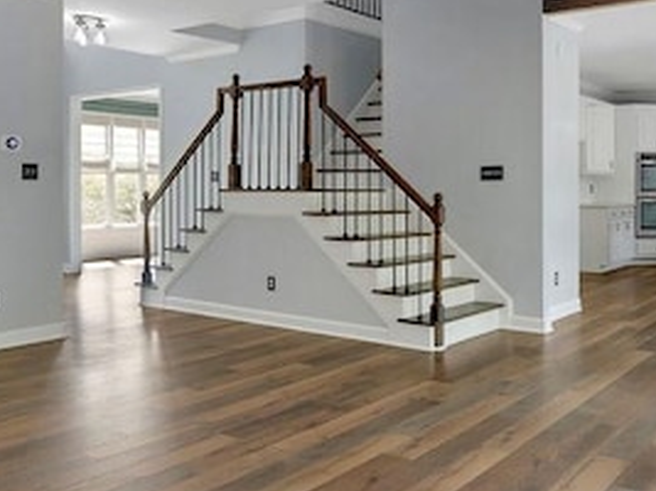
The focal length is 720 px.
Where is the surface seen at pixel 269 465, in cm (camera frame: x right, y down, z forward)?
(-24, 92, 314)

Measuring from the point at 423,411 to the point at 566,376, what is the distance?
1.12m

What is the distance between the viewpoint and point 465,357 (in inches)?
196

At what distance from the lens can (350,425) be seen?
3613 mm

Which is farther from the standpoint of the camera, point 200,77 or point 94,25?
point 200,77

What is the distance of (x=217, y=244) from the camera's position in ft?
21.7

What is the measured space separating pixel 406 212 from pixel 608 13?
2475mm

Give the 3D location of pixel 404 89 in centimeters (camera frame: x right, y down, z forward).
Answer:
(70, -142, 640)

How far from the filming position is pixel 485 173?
5.95 m

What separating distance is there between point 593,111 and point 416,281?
493cm

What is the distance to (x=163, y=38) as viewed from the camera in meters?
7.90

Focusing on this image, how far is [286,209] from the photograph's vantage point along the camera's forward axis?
6004 millimetres

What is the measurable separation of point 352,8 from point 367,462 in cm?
622

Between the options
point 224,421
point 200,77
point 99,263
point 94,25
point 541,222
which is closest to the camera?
point 224,421

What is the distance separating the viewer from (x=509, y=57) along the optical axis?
5.73 meters

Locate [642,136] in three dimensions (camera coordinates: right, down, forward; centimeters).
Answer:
(446, -155, 979)

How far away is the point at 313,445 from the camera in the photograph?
132 inches

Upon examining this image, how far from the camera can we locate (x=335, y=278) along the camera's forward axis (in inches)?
226

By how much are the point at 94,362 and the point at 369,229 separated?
2382 mm

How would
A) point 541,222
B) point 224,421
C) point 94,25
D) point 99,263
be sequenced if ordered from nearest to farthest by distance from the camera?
point 224,421 < point 541,222 < point 94,25 < point 99,263

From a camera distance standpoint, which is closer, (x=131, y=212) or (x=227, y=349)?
(x=227, y=349)

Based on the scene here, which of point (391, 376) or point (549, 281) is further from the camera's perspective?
point (549, 281)

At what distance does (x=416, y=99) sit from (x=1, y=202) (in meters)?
3.44
